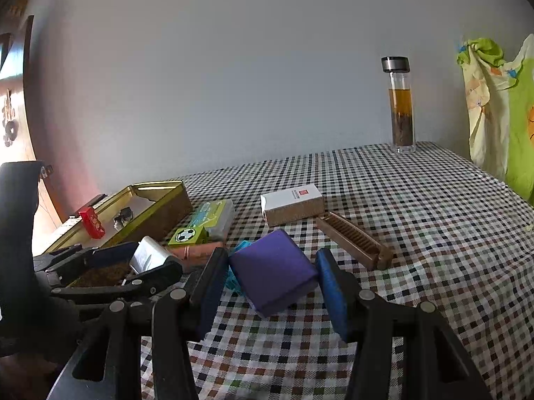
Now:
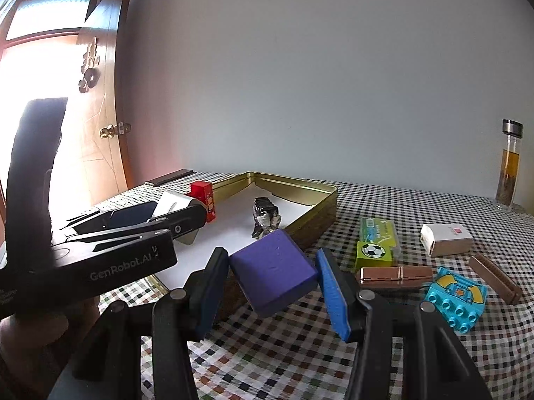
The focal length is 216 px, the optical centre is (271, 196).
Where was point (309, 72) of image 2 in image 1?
[170, 76]
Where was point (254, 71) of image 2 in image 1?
[129, 89]
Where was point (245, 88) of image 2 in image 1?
[125, 107]
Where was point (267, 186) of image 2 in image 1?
[144, 194]
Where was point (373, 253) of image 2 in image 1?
[182, 238]
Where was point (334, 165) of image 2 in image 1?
[210, 155]
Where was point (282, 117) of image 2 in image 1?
[158, 124]
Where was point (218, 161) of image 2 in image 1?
[122, 179]
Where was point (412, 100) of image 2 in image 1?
[269, 71]
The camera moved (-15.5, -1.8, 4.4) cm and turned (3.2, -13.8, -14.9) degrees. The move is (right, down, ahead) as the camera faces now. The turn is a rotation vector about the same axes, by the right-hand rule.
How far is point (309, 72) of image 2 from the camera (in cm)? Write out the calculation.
Match in image 1: (170, 76)
Lens distortion: too large to triangulate
Depth ≈ 46.8 cm
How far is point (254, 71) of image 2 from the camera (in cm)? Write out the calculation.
Match in image 1: (129, 89)
Lens distortion: too large to triangulate
Depth ≈ 52.9 cm
